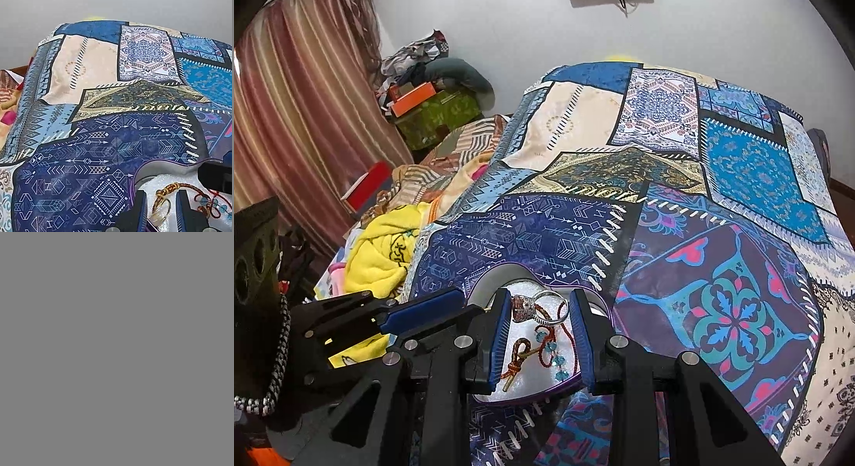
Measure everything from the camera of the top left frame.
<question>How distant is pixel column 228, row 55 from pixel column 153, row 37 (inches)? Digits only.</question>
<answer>11.5</answer>
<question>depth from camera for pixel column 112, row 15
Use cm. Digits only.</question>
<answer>120.3</answer>
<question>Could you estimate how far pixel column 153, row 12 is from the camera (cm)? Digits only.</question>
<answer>118.7</answer>
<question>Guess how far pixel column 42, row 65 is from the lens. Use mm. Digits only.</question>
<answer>447</answer>
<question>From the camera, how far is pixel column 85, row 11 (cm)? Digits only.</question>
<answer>117.1</answer>
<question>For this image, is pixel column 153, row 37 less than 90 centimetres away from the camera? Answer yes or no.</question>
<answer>yes</answer>
